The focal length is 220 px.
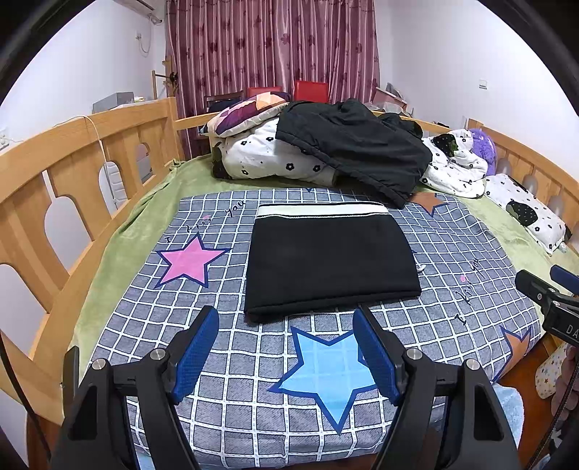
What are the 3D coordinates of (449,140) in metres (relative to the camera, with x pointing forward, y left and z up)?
(0.890, -0.923, 0.629)

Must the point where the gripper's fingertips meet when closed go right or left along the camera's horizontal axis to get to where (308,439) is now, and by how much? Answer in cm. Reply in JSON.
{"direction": "right", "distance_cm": 2.7}

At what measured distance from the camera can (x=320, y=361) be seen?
283 millimetres

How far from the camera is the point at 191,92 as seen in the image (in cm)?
176.8

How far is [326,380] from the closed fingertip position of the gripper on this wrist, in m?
0.197

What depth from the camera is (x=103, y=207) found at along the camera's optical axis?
476 mm

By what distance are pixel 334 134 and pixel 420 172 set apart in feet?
1.040

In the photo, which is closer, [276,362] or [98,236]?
[276,362]

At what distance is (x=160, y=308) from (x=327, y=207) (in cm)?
41.6

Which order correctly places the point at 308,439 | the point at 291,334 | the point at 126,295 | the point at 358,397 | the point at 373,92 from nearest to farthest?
the point at 308,439 → the point at 358,397 → the point at 291,334 → the point at 126,295 → the point at 373,92

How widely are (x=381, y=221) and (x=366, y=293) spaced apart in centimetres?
19.7

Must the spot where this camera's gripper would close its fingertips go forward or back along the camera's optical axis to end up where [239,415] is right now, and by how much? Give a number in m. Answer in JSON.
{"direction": "forward", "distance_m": 0.090}

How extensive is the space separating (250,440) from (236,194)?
61.6 cm

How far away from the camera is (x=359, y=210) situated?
49.1 centimetres

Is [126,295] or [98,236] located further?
[98,236]

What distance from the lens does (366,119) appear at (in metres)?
0.614

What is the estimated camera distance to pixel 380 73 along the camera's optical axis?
1.829 metres

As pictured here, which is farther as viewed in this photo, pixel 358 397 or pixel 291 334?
pixel 291 334

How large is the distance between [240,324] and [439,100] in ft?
7.466

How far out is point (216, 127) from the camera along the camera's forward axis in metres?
0.699

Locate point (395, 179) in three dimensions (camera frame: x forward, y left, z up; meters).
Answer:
(0.598, -0.335, 0.219)

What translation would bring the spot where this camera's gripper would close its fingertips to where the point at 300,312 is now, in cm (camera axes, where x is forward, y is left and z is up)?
(22.3, -2.4, -6.6)

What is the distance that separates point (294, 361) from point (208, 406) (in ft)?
0.449

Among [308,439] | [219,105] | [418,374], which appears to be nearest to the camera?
[418,374]

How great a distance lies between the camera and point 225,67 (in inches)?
65.13

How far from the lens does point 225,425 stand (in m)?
0.209

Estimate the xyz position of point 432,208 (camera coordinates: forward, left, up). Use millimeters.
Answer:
(628, -497, 145)
